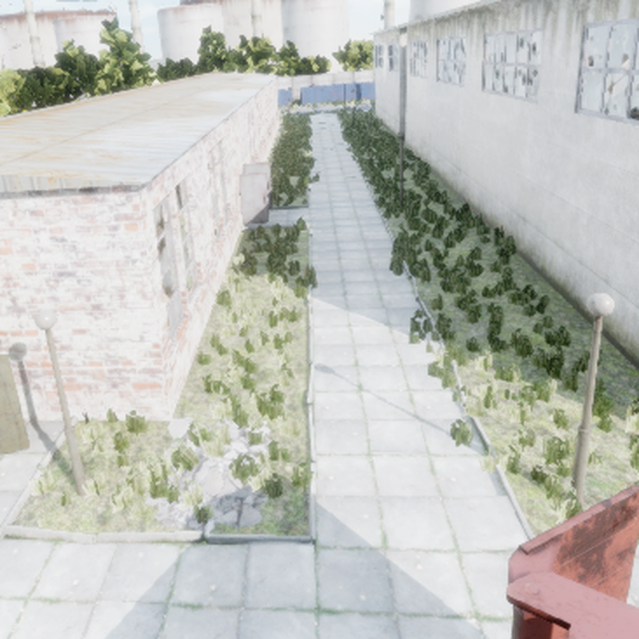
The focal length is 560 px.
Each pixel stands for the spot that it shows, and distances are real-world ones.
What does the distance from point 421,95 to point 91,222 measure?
27.8 metres

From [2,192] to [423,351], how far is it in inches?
383

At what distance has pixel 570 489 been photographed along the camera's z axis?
927 centimetres

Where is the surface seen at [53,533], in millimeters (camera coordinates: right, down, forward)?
(-4187, 3300, 8775)

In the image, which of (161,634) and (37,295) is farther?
(37,295)

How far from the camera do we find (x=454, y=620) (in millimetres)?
7944

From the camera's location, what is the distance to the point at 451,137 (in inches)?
1053

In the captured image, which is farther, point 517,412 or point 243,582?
point 517,412

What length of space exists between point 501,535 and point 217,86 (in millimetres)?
30540

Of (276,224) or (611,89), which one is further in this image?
(611,89)

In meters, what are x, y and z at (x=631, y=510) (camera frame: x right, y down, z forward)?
(2.63, 1.58, 5.54)

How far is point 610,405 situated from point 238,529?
754 centimetres

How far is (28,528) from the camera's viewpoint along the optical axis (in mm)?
8850

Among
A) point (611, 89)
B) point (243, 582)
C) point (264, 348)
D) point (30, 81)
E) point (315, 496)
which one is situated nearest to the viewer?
point (243, 582)

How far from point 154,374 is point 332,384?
153 inches

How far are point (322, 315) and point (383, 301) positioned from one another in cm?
192

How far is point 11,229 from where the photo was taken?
9604mm

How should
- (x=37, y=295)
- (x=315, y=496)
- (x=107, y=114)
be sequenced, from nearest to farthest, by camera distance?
(x=315, y=496)
(x=37, y=295)
(x=107, y=114)

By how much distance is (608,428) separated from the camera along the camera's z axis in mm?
11176

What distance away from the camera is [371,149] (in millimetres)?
38205

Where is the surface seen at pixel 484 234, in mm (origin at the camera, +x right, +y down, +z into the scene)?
(5948, -3254, 21383)

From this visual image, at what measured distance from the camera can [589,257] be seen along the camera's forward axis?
48.1 feet

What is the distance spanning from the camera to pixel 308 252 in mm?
20364
